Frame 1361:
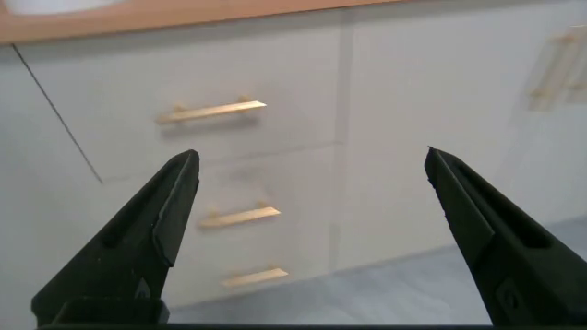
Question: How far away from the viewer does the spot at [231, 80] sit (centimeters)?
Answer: 40.0 cm

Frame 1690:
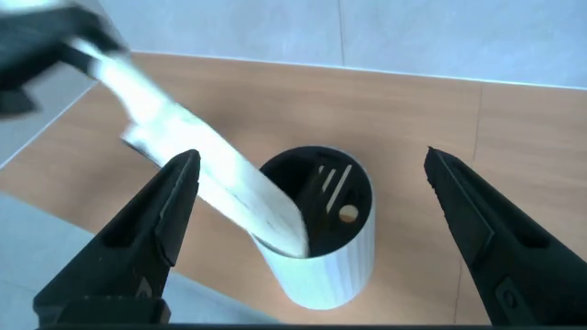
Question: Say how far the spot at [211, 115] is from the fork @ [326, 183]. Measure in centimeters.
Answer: 55.4 cm

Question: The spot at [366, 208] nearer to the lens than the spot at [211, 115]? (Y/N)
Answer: Y

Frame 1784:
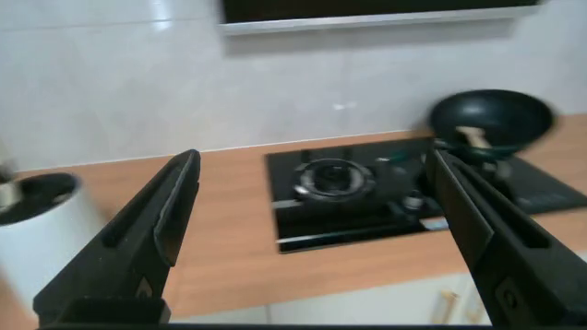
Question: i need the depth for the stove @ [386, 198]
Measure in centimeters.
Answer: 72.6 cm

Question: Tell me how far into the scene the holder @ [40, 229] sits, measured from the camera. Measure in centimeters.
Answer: 41.9 cm

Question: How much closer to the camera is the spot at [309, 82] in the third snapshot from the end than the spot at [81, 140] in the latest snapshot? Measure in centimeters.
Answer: 47.9 cm

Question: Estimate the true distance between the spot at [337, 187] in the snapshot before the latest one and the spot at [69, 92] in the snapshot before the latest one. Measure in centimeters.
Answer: 94.9 cm

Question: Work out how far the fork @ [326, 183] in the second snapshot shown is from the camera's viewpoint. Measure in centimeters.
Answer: 35.1 cm

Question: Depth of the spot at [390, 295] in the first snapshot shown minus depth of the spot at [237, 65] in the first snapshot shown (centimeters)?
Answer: 46.9 cm

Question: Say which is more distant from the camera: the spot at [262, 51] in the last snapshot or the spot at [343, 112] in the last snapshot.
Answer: The spot at [343, 112] in the last snapshot

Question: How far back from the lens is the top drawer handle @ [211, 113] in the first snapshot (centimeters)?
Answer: 42.0 cm

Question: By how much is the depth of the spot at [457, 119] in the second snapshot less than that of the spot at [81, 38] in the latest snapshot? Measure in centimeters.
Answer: 15.1 cm

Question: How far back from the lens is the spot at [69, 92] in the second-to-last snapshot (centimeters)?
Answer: 90.2 cm

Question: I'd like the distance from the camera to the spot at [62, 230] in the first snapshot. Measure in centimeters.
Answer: 50.2 cm

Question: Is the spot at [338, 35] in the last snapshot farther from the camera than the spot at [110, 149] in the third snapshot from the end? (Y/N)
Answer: Y

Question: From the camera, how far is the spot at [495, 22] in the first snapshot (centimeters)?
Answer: 42.5 cm

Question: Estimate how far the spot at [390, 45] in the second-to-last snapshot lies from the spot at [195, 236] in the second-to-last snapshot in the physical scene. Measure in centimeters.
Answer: 57.0 cm

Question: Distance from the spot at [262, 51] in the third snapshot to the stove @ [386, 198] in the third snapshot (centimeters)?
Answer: 51.9 cm

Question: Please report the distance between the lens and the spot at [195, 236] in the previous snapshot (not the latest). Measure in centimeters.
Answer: 57.5 cm

